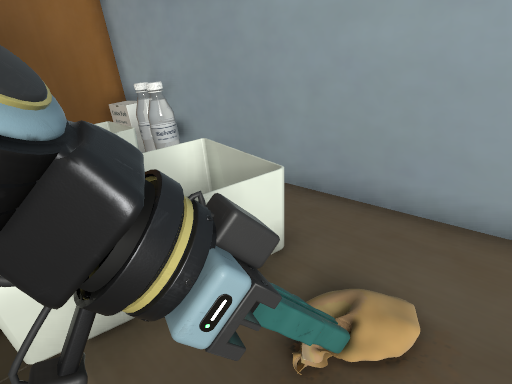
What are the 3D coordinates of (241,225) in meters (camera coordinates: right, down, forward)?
(-0.007, 0.017, 0.166)

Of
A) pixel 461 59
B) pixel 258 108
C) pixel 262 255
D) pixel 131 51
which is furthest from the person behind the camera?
pixel 131 51

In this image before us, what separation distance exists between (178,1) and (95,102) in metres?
0.401

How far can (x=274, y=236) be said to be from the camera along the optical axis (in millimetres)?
178

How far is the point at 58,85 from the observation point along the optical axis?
80.8 cm

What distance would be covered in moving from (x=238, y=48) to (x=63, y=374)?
1.659 feet

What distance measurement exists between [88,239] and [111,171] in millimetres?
27

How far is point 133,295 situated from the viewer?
5.20 inches

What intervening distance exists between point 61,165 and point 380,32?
0.369 m

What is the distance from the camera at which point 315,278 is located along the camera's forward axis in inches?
12.97

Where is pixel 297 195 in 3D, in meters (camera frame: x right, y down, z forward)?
(0.065, 0.005, 0.516)

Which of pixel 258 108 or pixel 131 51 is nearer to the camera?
pixel 258 108

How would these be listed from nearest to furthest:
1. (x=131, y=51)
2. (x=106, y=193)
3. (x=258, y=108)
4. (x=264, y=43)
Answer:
(x=106, y=193) < (x=264, y=43) < (x=258, y=108) < (x=131, y=51)

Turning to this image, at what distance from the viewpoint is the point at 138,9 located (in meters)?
0.718

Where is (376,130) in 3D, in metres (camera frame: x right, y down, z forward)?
(0.151, -0.077, 0.416)

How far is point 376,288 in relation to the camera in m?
0.306

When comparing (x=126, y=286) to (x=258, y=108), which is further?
(x=258, y=108)

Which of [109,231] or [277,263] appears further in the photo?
[277,263]

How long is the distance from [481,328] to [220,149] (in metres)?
0.350

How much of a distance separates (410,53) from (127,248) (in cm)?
35.7

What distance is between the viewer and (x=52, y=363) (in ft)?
0.525

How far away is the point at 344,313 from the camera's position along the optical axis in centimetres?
26.6

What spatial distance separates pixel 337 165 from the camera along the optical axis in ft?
1.572
